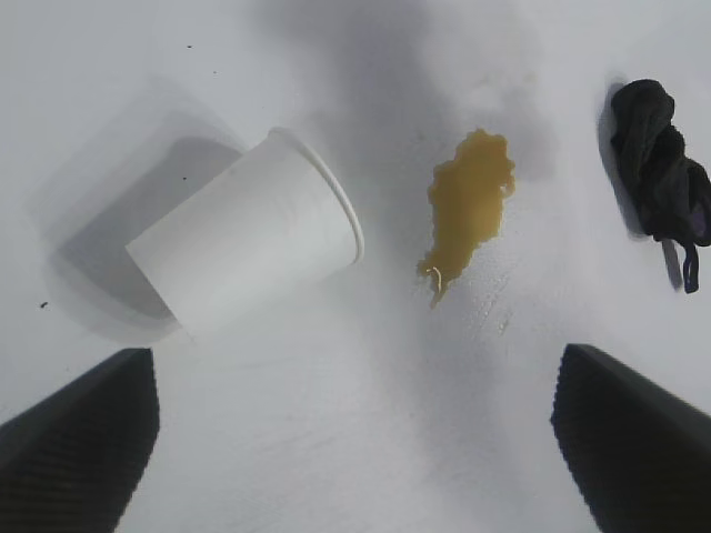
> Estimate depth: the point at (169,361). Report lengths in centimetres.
Roughly 25.3 cm from the viewpoint.
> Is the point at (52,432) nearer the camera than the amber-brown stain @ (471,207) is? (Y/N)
Y
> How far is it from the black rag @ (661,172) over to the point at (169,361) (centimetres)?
It's about 32.0 cm.
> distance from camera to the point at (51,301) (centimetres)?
I'd estimate 23.4 cm.
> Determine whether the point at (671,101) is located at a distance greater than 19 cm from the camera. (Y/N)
Y
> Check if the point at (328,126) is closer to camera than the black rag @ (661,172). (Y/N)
Y
